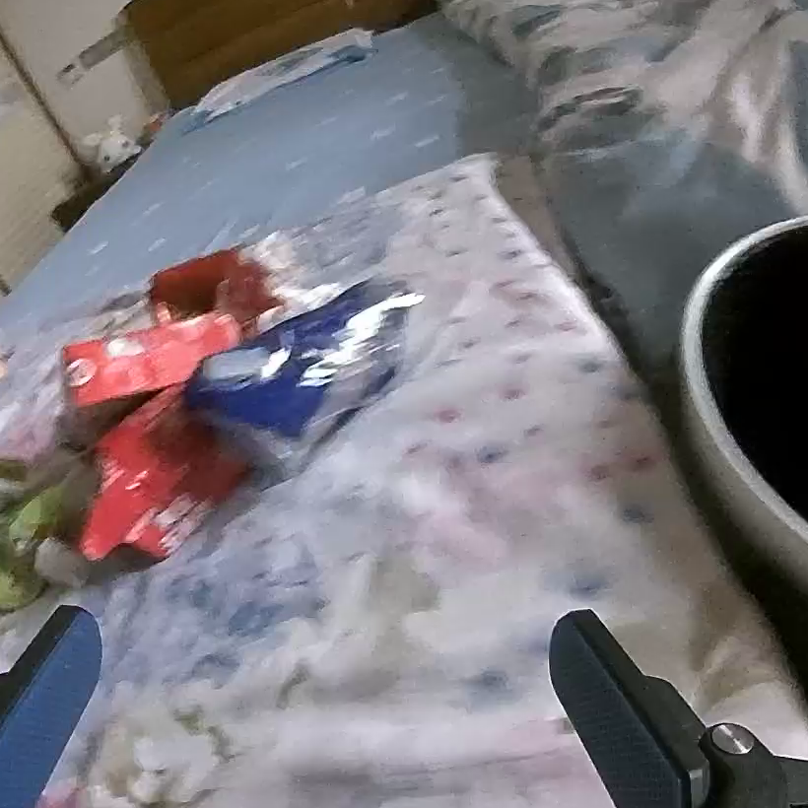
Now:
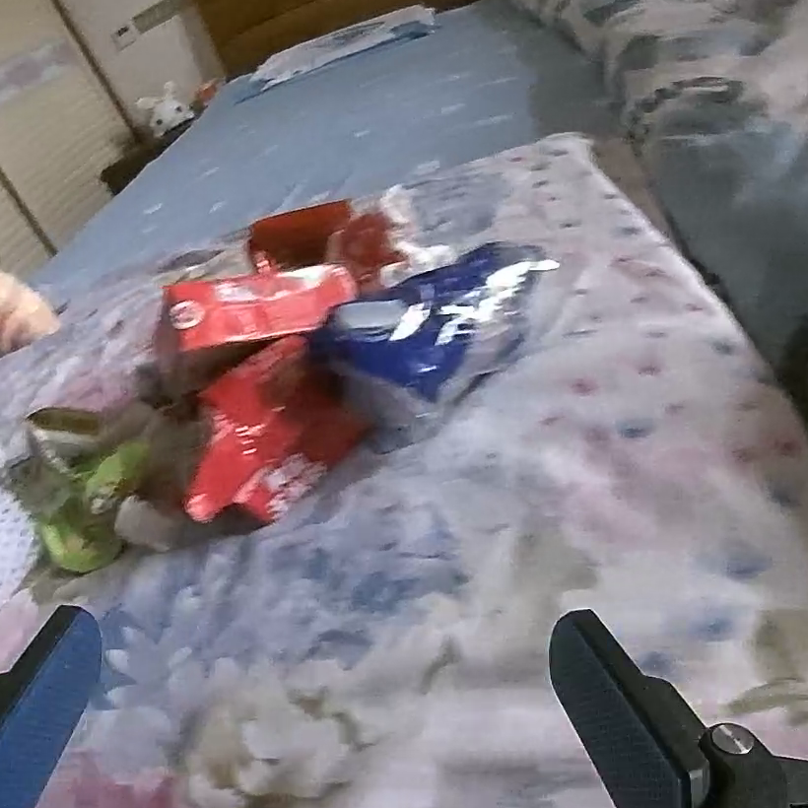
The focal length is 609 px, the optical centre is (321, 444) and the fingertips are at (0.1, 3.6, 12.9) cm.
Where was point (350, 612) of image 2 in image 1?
[226, 637]
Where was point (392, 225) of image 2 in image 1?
[269, 272]
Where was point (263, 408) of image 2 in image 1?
[149, 455]
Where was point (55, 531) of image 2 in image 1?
out of view
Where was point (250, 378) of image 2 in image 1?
[138, 428]
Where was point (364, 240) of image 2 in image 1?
[245, 289]
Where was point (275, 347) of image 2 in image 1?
[160, 397]
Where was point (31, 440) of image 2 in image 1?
out of view
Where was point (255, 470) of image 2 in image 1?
[143, 512]
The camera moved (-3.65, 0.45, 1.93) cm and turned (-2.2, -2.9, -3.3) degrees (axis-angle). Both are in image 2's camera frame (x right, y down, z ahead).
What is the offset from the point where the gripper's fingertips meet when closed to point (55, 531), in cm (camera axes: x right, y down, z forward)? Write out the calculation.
Same point in image 1: out of view, so can't triangulate
Depth ≈ 28.3 cm
Right of the camera ≈ -13.4 cm
Down from the camera ≈ 4.4 cm
From the fingertips = (right, down, depth) − fingertips = (-13.4, 4.4, 28.3) − (0.1, 3.6, 12.9) = (-13.5, 0.8, 15.4) cm
If I closed now, would that point be between the fingertips? no
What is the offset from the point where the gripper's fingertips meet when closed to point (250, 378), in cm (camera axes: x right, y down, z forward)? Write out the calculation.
Same point in image 1: (138, 428)
Lens distortion: too large to triangulate
Depth ≈ 23.2 cm
Right of the camera = (x − centre x) × depth / focal length = (250 − 321) × 23.2 / 609 = -2.7 cm
Down from the camera = (y − centre y) × depth / focal length = (378 − 444) × 23.2 / 609 = -2.5 cm
From the fingertips = (right, down, depth) − fingertips = (-2.7, -2.5, 23.2) − (0.1, 3.6, 12.9) = (-2.8, -6.1, 10.3) cm
If I closed now, would that point be between the fingertips? no
